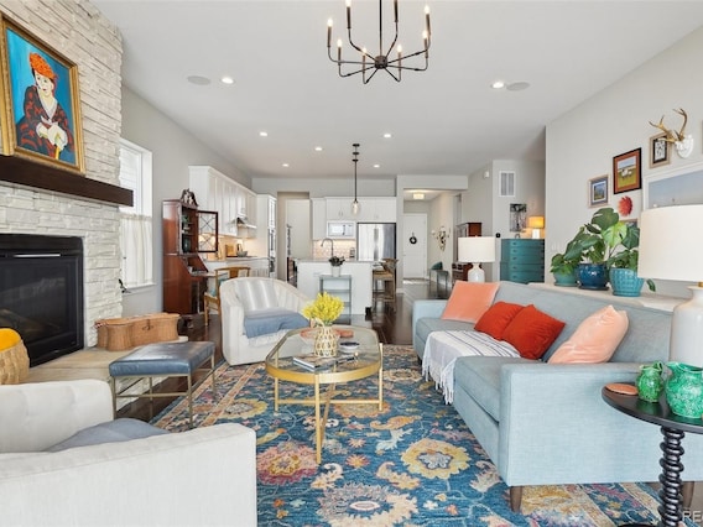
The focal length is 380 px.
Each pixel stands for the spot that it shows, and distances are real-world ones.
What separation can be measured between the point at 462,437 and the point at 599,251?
2044 millimetres

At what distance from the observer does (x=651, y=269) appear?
1.45m

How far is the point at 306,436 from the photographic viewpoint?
232 centimetres

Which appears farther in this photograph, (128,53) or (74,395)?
(128,53)

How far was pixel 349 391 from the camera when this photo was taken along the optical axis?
2.99 metres

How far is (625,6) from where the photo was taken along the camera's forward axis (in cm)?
298

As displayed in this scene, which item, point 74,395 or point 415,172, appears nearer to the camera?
point 74,395

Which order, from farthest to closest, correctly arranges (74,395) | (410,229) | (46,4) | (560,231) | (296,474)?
1. (410,229)
2. (560,231)
3. (46,4)
4. (296,474)
5. (74,395)

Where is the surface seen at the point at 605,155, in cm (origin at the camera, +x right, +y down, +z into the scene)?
(312, -133, 459)

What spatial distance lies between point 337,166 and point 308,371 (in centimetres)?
701

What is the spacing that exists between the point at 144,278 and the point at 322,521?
14.4 feet

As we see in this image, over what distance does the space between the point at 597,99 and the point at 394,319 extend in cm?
407

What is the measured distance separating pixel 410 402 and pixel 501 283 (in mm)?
1456

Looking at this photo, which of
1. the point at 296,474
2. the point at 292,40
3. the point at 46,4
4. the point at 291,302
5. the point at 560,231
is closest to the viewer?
the point at 296,474

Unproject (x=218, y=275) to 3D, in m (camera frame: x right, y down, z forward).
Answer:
(-1.80, 0.16, 5.29)

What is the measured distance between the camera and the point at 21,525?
2.47 feet

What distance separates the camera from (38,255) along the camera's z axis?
2715 millimetres

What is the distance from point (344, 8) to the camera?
3083 mm

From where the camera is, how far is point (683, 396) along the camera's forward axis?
119 cm

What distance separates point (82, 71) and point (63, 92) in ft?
1.16

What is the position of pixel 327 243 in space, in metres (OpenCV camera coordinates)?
(-0.62, -0.54, 10.16)

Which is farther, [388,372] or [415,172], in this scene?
[415,172]

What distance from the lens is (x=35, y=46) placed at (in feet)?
8.59
